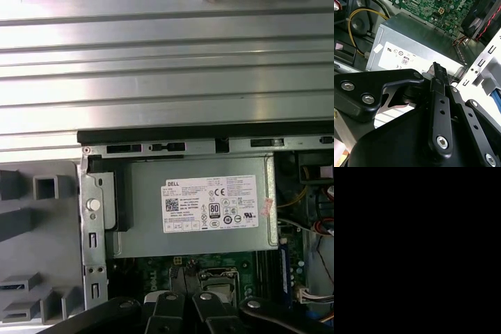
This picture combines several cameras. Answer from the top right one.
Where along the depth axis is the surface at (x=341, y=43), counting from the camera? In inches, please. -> 8.6 inches.
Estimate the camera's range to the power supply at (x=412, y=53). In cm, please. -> 21.1 centimetres.
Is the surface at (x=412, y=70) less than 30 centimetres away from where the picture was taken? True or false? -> True.
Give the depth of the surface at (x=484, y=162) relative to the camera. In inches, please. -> 2.4 inches.
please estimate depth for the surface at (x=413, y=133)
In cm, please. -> 7.3 centimetres.
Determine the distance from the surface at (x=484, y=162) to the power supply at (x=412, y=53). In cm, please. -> 17.2 centimetres.
